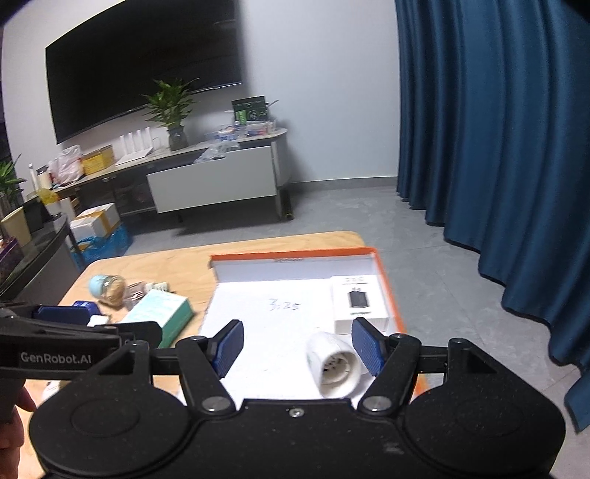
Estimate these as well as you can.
Estimate how far from the lens the wall screen located at (139,62) is. Report lengths in cm. 103.4
Estimate how far from the lens the white lamp socket located at (333,363) is. Report lengths in cm. 21.7
Estimate how far from the lens pixel (424,115) is. Report lengths in cm. 108.6
Estimate how far from the lens pixel (118,188) is. Report lengths in cm. 122.8
